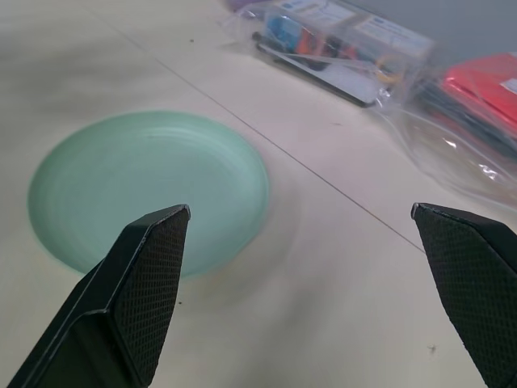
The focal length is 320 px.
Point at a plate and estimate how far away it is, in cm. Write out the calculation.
Position in the image: (146, 189)
Opposite edges: (29, 188), (268, 198)
Size in the image = sqrt((268 - 29)**2 + (198 - 188)**2) = 239 px
Actual size ~ 20.1 cm
Distance = focal length * actual size / size in the image = 320 * 20.1 / 239 = 26.9 cm
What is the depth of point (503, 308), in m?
0.064
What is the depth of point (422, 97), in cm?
41.2
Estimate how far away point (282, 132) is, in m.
0.390
